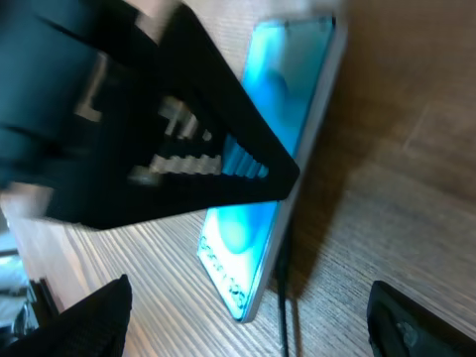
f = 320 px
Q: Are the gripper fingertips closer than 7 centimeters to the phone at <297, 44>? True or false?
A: false
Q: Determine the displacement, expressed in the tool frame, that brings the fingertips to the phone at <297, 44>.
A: 2.0 centimeters right, 6.6 centimeters up, 7.9 centimeters forward
